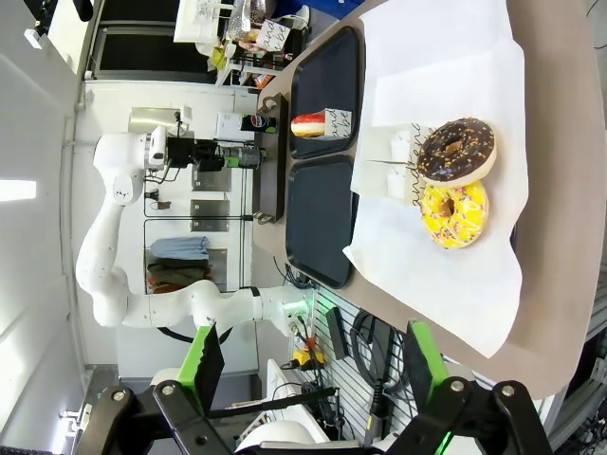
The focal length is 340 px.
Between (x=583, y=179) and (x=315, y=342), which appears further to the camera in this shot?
(x=315, y=342)

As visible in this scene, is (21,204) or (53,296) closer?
(21,204)

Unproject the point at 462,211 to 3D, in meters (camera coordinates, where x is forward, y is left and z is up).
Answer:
(0.347, -0.173, 0.024)

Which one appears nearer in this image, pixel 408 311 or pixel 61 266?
pixel 408 311

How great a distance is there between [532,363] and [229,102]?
15.582 ft

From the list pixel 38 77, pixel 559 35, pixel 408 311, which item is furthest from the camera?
pixel 38 77

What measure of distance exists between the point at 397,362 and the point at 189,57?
4.792 meters

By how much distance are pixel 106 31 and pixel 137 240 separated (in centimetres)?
309.1

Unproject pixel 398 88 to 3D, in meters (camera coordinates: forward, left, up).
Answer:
(0.460, -0.139, 0.214)

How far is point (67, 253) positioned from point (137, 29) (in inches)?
127.89

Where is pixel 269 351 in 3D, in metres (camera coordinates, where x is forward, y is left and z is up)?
(3.886, 0.406, -1.383)

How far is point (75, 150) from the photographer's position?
149.32 inches

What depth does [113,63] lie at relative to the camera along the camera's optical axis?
3.835 m

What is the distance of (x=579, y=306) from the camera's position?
24.3cm

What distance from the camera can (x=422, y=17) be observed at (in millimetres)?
394

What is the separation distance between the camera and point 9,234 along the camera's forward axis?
2.290 metres

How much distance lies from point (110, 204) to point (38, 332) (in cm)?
323.8

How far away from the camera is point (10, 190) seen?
2.294 meters

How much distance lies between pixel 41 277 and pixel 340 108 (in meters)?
3.793

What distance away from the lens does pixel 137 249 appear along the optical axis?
422.6 centimetres

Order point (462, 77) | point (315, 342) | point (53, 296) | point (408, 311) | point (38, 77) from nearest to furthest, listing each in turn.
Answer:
point (462, 77) → point (408, 311) → point (315, 342) → point (38, 77) → point (53, 296)

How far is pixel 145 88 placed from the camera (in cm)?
403.4

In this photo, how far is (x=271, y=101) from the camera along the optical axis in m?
1.050
